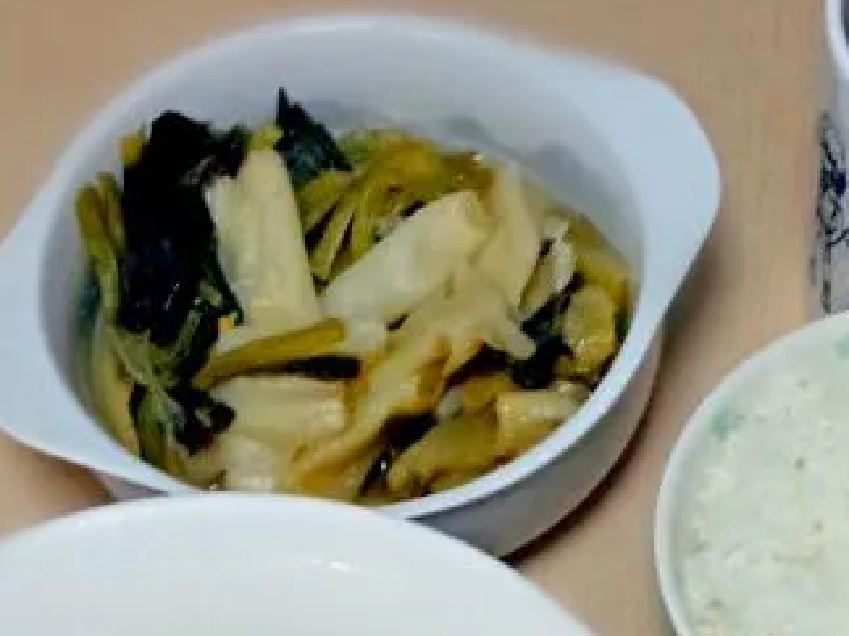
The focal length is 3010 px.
> Give the true size of the stewed greens and cabbage at (335, 306) along its longest axis. Use inches. Reply in plain English.
close to 4.4 inches
